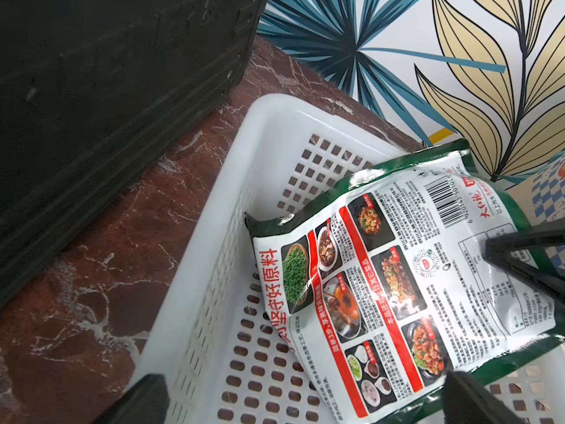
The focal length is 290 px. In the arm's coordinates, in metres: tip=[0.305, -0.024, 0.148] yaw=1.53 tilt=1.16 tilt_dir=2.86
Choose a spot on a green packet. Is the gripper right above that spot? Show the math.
Green packet: pixel (390, 305)
Where the gripper would land: (211, 414)
Gap right in the image ≈ 0.099 m
Gap up in the image ≈ 0.059 m
Image right, in the arm's axes = (cos(yaw), sin(yaw)) = (cos(1.53), sin(1.53)) = (0.041, 0.999)
Image up, in the arm's axes = (-sin(yaw), cos(yaw)) = (-0.999, 0.041)
Move = gap right × image right + gap up × image up = 0.099 × (0.041, 0.999) + 0.059 × (-0.999, 0.041) = (-0.055, 0.101) m
New position = tip + move = (0.305, -0.024) + (-0.055, 0.101) = (0.250, 0.077) m
Length of the move = √((-0.055)² + 0.101²) = 0.115 m
Lined up (within 0.02 m)? 0.115 ≥ 0.02, so no
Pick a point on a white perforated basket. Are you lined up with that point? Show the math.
White perforated basket: pixel (248, 412)
Where the gripper would land: (211, 414)
Gap right in the image ≈ 0.025 m
Gap up in the image ≈ 0.002 m
Image right, in the arm's axes = (cos(yaw), sin(yaw)) = (cos(1.53), sin(1.53)) = (0.041, 0.999)
Image up, in the arm's axes = (-sin(yaw), cos(yaw)) = (-0.999, 0.041)
Move = gap right × image right + gap up × image up = 0.025 × (0.041, 0.999) + 0.002 × (-0.999, 0.041) = (-0.001, 0.025) m
New position = tip + move = (0.305, -0.024) + (-0.001, 0.025) = (0.304, 0.001) m
Length of the move = √((-0.001)² + 0.025²) = 0.025 m
Lined up (within 0.02 m)? 0.025 ≥ 0.02, so no
